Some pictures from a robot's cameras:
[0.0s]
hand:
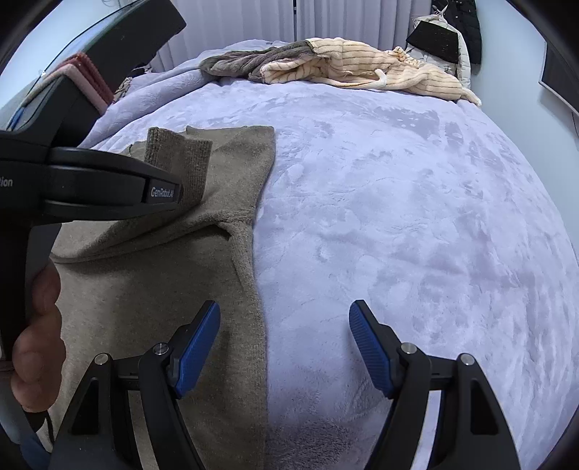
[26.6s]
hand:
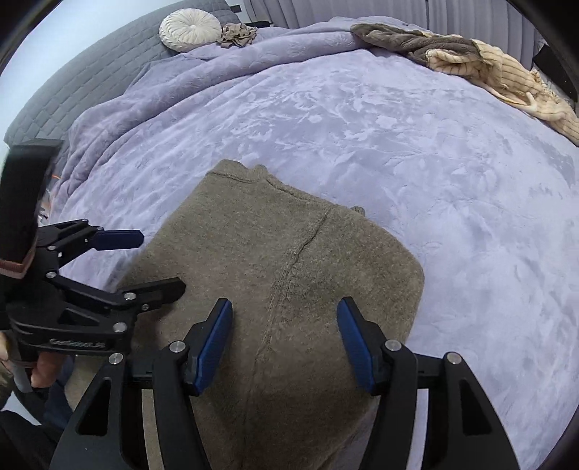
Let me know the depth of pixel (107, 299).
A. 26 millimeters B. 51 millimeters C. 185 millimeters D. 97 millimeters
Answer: D
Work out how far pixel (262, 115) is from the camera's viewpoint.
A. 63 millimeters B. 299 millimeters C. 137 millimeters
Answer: B
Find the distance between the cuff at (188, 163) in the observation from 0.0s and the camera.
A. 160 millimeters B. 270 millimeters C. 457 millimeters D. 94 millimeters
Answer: A
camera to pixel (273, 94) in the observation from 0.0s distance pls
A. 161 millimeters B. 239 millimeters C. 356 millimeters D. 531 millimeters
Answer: C
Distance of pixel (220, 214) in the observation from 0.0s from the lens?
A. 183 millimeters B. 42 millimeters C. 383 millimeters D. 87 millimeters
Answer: A
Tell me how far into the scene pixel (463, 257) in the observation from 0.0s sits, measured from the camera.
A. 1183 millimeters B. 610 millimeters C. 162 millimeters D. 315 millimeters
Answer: C
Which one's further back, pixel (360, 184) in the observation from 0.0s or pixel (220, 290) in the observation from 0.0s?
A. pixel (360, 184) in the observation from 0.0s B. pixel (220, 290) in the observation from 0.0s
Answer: A
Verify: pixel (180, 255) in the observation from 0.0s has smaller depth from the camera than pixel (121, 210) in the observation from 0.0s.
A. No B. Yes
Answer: A
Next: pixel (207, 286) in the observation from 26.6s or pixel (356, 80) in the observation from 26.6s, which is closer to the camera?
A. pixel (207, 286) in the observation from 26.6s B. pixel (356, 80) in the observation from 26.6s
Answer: A
